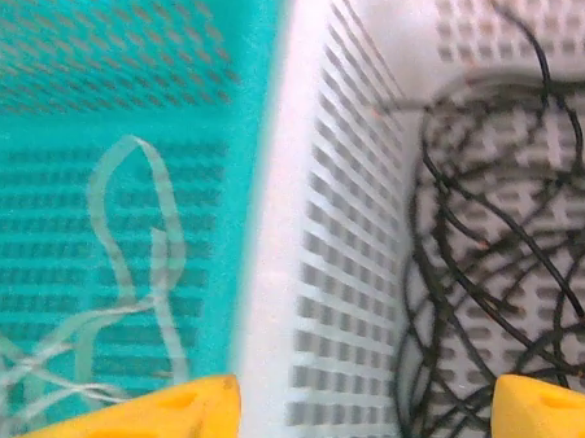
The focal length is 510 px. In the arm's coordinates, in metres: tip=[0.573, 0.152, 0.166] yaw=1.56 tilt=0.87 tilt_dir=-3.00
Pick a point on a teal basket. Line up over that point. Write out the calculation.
Teal basket: pixel (108, 58)
Going straight down, the gripper lands at: (422, 413)
Error right in the image ≈ -0.157 m
Error up in the image ≈ 0.175 m
Image right, in the arm's axes = (cos(yaw), sin(yaw)) = (cos(1.56), sin(1.56)) = (0.011, 1.000)
Image up, in the arm's axes = (-sin(yaw), cos(yaw)) = (-1.000, 0.011)
Move = error right × image right + error up × image up = -0.157 × (0.011, 1.000) + 0.175 × (-1.000, 0.011) = (-0.177, -0.155) m
Goal = tip + move = (0.573, 0.152) + (-0.177, -0.155) = (0.396, -0.003) m
Distance to move = √((-0.177)² + (-0.155)²) = 0.235 m
Already lined up (within 0.02 m)? 0.235 ≥ 0.02, so no
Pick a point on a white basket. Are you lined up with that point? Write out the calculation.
White basket: pixel (391, 18)
Going straight down, the gripper lands at: (422, 413)
Error right in the image ≈ -0.004 m
Error up in the image ≈ 0.169 m
Image right, in the arm's axes = (cos(yaw), sin(yaw)) = (cos(1.56), sin(1.56)) = (0.011, 1.000)
Image up, in the arm's axes = (-sin(yaw), cos(yaw)) = (-1.000, 0.011)
Move = error right × image right + error up × image up = -0.004 × (0.011, 1.000) + 0.169 × (-1.000, 0.011) = (-0.169, -0.002) m
Goal = tip + move = (0.573, 0.152) + (-0.169, -0.002) = (0.404, 0.150) m
Distance to move = √((-0.169)² + (-0.002)²) = 0.169 m
Lined up (within 0.02 m)? 0.169 ≥ 0.02, so no
